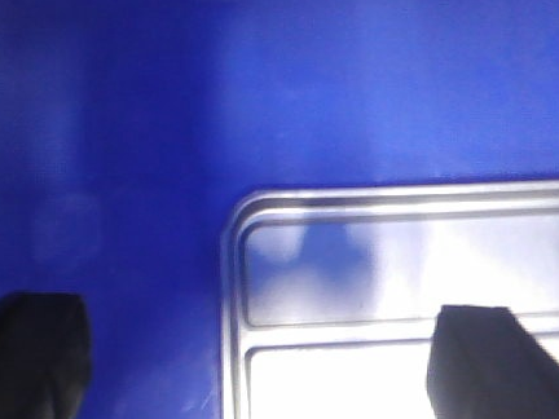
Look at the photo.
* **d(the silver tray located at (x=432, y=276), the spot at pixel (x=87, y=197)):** 0.127 m
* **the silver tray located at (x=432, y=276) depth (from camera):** 0.229 m
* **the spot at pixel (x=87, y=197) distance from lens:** 0.230 m
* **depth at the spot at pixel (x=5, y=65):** 0.230 m
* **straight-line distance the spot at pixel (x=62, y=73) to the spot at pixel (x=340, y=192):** 0.111 m
